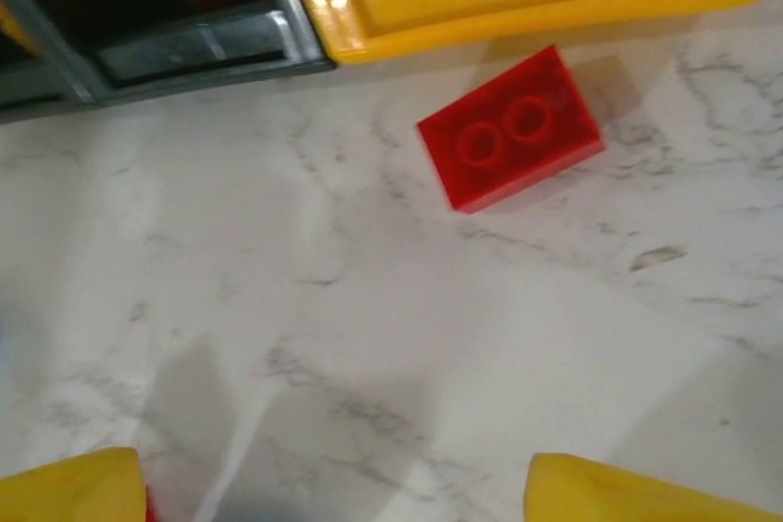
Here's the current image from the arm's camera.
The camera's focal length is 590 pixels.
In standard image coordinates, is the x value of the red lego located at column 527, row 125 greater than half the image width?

yes

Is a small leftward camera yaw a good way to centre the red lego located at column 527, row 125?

no

